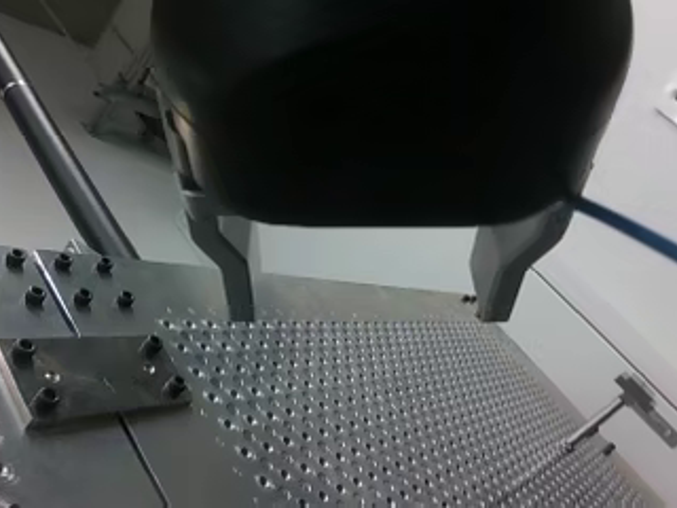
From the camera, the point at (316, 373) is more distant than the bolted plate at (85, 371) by 0.164 meters.
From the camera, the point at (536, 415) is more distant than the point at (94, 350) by 0.411 meters.
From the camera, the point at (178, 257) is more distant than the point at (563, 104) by 1.796 meters.
